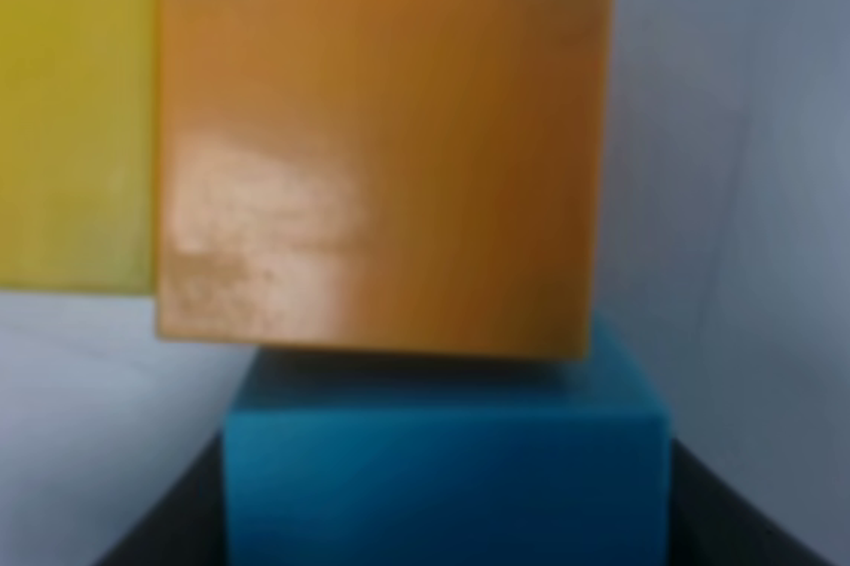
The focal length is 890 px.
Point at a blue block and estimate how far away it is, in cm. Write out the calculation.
Position in the image: (445, 486)
Endpoints: (223, 450), (670, 450)
Apparent size = 670 - 223 = 447 px
True size ≈ 4.6 cm
Depth = focal length * true size / apparent size = 890 * 4.6 / 447 = 9.2 cm
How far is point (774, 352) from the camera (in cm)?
12.4
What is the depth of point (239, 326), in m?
0.091
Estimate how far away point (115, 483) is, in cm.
12.6
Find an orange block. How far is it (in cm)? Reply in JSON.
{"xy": [379, 128], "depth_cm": 8.9}
